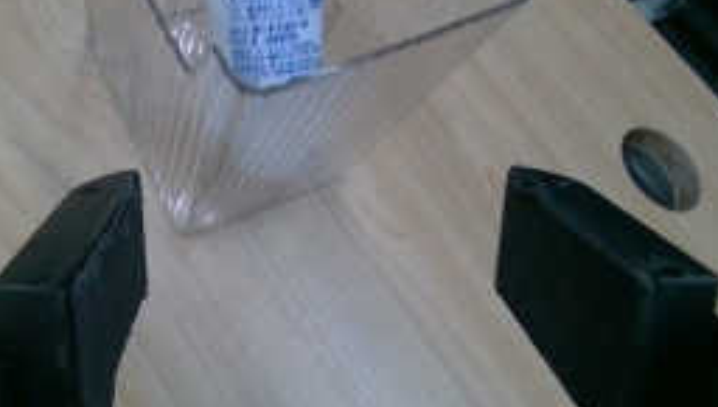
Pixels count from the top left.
I need the depth offset of the spot at pixel <612, 113> relative to the spot at pixel <82, 237>, please. Report lengths in cm. Number only.
=> 27.6
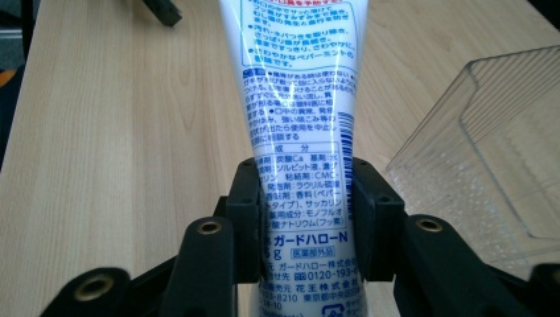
I need the depth offset of the spot at pixel <519, 148> relative to the spot at pixel <164, 168>, please. Report lengths in cm. Number only.
=> 5.0
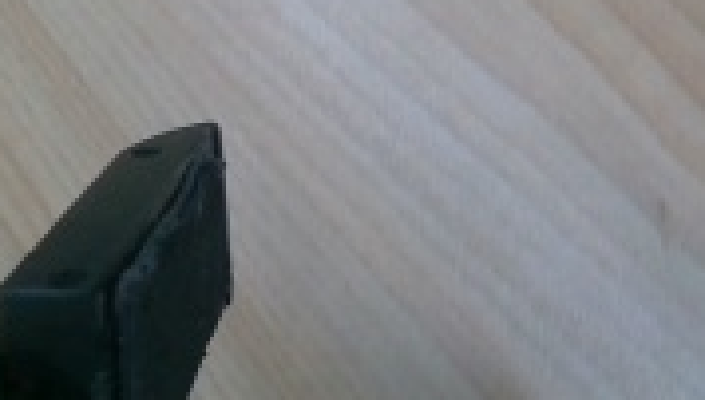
I need the depth offset of the spot at pixel <354, 89> relative to the spot at pixel <184, 326>, please. Report lengths in cm. Number only.
=> 7.7
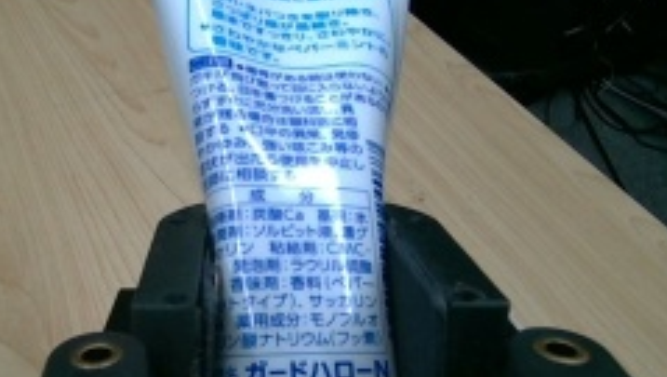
I need the depth offset of the spot at pixel <138, 196> relative to the spot at pixel <244, 314>, please. Report lengths in cm. Number only.
=> 22.2
